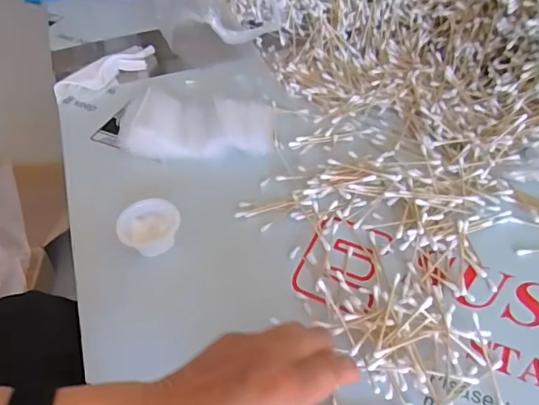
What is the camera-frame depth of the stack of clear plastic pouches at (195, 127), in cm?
53.3
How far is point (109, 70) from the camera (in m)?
0.617
